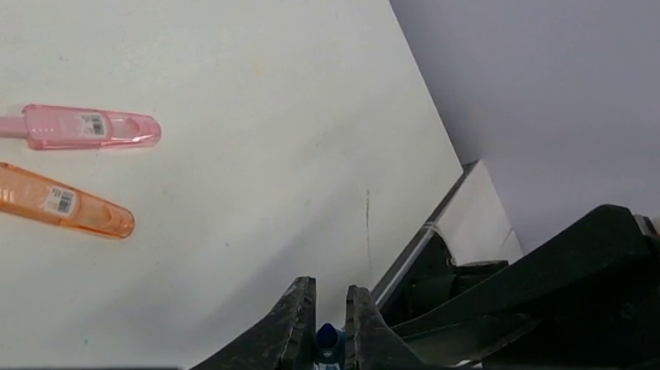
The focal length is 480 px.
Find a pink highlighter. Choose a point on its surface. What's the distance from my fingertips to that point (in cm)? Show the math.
Where the fingertips would meet: pixel (331, 293), depth ≈ 14.9 cm
Pink highlighter: pixel (50, 127), depth ≈ 28.4 cm
Forward = object depth − fingertip depth = 28.4 − 14.9 = 13.5 cm
Right of the fingertips ≈ -17.7 cm
Down from the fingertips ≈ -8.6 cm
Total distance = √(forward² + right² + down²) = √(13.5² + (-17.7)² + (-8.6)²) = 23.9 cm
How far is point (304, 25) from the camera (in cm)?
48.4
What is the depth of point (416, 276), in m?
0.542
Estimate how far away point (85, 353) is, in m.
0.291
